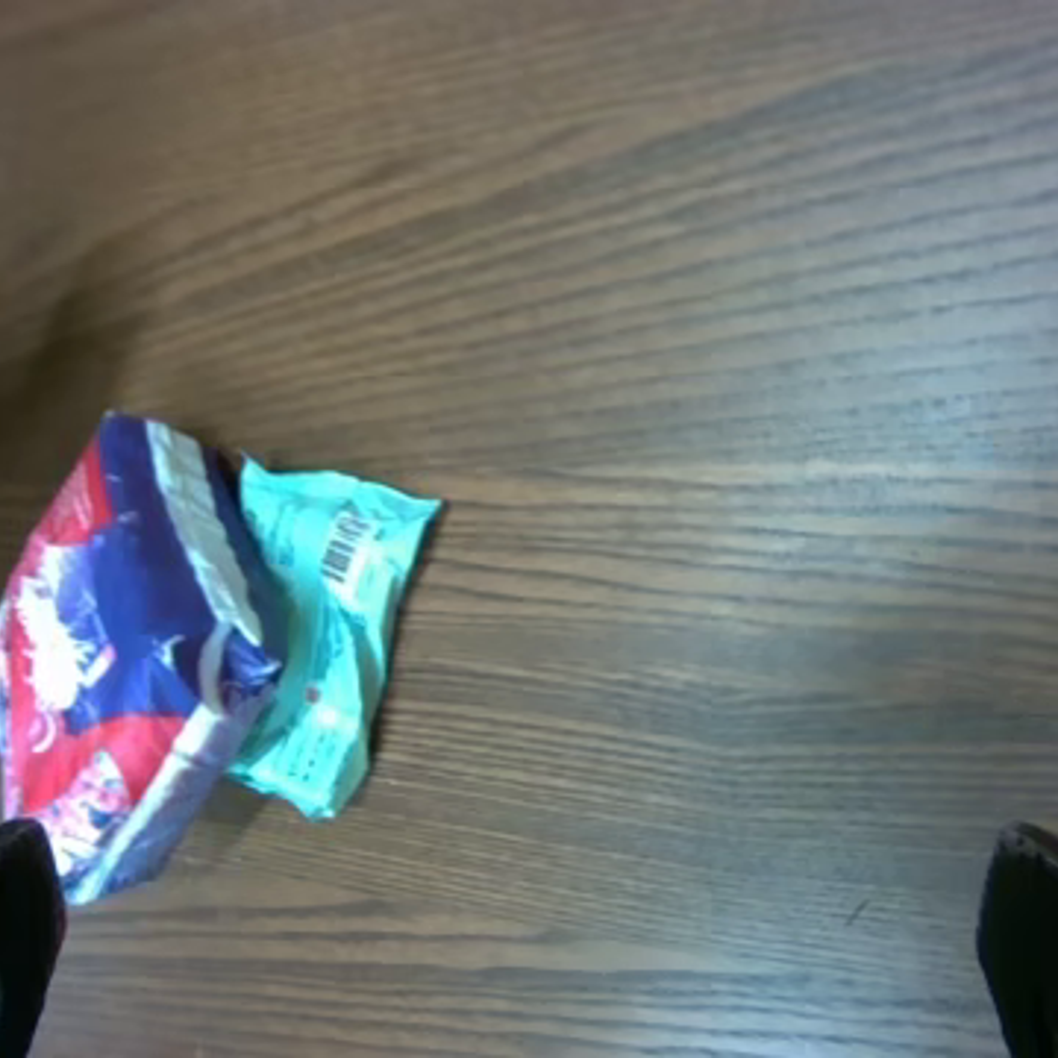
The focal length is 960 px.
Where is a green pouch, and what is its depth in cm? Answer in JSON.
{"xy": [336, 527], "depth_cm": 34.8}
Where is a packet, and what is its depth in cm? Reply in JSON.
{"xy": [127, 662], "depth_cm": 30.2}
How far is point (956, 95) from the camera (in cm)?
28.3
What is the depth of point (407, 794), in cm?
36.2
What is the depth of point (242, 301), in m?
0.39
